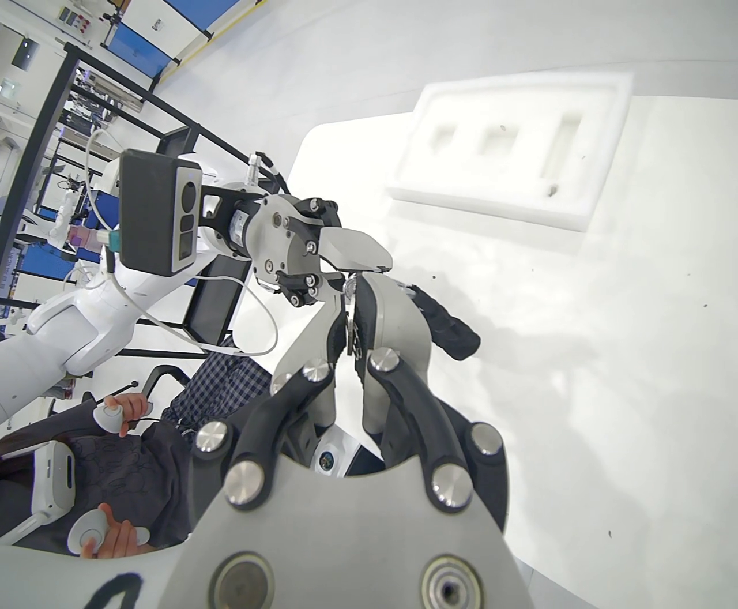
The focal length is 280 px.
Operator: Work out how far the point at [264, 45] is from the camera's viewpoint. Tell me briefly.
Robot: About 2465 mm.
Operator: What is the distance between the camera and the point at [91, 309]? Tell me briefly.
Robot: Looks like 301 mm.
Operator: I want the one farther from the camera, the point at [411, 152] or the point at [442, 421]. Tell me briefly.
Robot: the point at [411, 152]
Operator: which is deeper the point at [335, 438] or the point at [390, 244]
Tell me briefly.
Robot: The point at [335, 438], it's more distant.
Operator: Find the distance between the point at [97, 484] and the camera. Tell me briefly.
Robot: Roughly 551 mm.
